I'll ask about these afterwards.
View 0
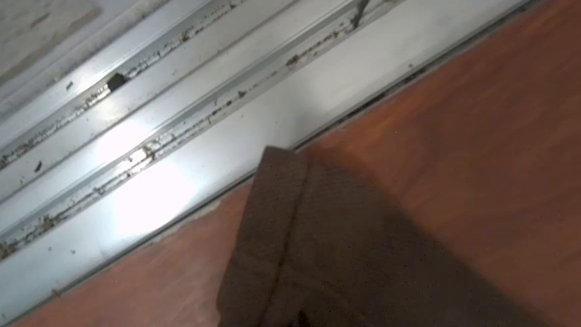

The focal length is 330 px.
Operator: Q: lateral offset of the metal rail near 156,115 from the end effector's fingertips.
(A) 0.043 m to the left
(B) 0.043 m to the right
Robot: (A)
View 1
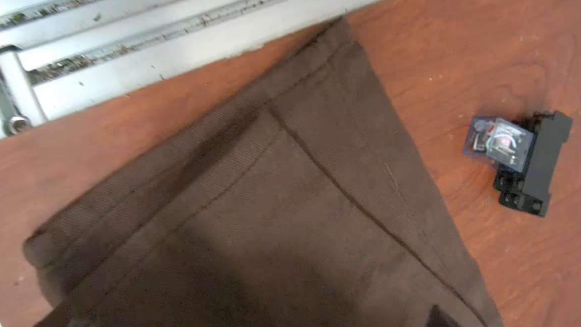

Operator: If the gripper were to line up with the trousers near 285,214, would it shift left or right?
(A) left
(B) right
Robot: (B)
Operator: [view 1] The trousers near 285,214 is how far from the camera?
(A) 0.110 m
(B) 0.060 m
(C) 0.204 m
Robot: (C)
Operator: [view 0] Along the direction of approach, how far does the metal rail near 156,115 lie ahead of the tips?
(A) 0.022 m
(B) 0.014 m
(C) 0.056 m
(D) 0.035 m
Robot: (C)
